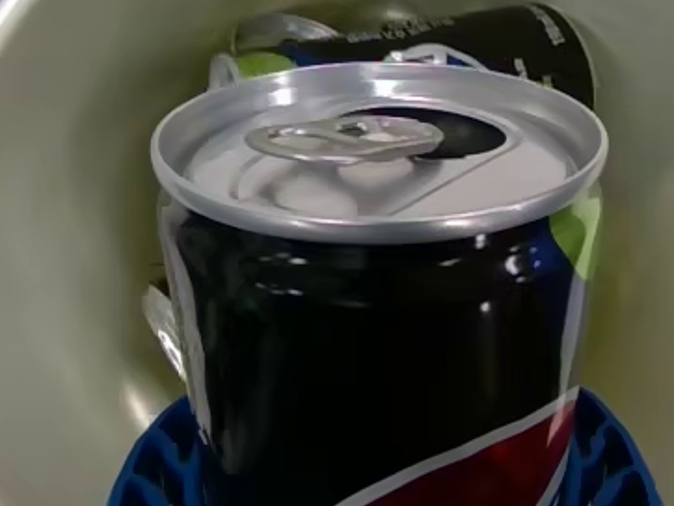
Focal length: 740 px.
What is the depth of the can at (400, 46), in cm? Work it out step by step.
Physical size ~ 11.1 cm
Opposite edges: (233, 37), (588, 57)
Size in pixels = sqrt((588 - 233)**2 + (57 - 37)**2) = 356 px
Distance = focal length * physical size / size in pixels = 740 * 11.1 / 356 = 23.1 cm
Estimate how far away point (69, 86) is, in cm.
19.8
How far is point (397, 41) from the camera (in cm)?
20.9
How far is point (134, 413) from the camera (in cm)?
22.5
